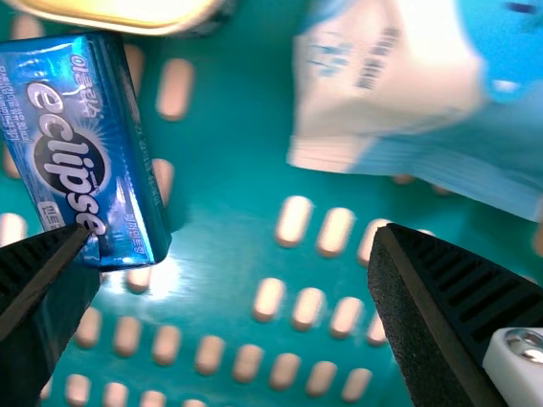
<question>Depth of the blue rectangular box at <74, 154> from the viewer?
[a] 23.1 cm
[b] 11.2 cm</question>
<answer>b</answer>
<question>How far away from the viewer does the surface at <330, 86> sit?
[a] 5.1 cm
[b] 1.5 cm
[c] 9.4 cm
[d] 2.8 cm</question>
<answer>c</answer>
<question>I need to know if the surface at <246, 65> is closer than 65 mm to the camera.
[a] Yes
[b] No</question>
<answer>b</answer>
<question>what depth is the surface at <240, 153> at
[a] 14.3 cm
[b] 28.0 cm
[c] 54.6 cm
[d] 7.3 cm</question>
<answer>a</answer>
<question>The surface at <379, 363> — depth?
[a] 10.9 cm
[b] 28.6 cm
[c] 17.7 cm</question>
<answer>c</answer>
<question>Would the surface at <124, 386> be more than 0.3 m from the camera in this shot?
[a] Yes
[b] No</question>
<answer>b</answer>
